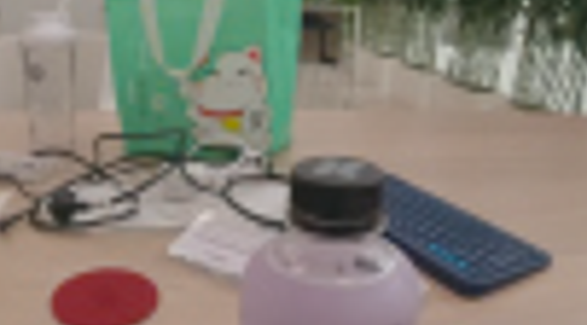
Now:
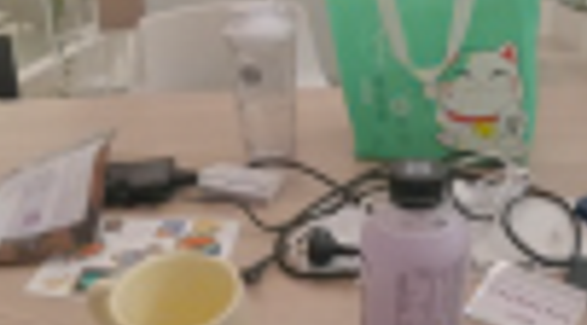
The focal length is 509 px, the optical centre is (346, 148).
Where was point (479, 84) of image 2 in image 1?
[226, 81]
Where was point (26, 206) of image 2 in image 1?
out of view
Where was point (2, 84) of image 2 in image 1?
out of view
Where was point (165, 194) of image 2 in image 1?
out of view
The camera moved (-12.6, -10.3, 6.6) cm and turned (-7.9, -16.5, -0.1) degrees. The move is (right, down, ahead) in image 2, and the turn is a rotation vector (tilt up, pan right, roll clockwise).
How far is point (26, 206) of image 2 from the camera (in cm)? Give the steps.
In image 1: out of view, so can't triangulate
Estimated depth ≈ 54.9 cm
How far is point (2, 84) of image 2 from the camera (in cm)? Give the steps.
In image 1: out of view, so can't triangulate
Estimated depth ≈ 142.9 cm
